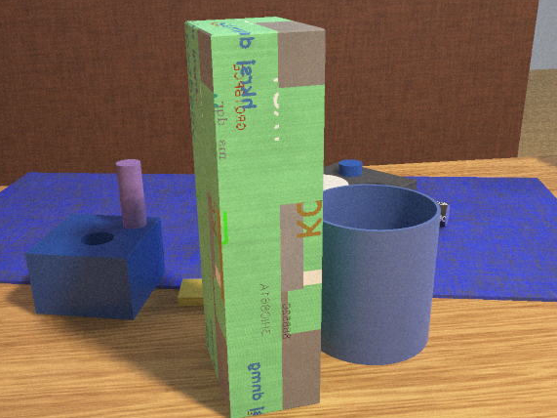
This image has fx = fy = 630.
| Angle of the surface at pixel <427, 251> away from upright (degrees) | 1 |
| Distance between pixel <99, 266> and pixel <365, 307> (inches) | 6.7 |
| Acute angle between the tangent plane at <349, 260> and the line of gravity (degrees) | 0 |
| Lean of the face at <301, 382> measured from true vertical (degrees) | 0 |
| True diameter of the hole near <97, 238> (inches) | 0.9 |
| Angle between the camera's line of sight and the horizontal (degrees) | 21 |
